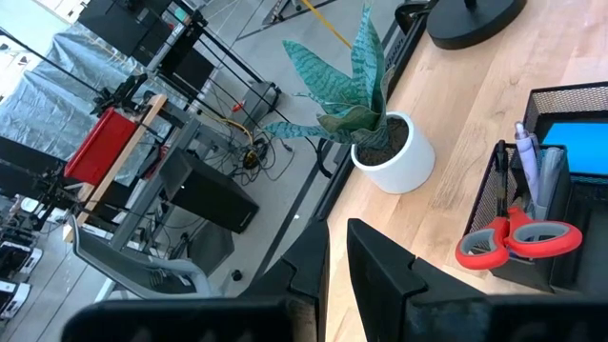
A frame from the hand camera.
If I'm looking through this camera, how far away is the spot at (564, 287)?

0.263 meters

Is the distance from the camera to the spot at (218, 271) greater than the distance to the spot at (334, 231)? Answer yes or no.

Yes

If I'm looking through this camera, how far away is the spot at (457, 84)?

0.483 meters

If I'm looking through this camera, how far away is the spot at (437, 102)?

0.492 meters

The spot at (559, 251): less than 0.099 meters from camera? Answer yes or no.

No

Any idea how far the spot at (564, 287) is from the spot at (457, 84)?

0.324 meters

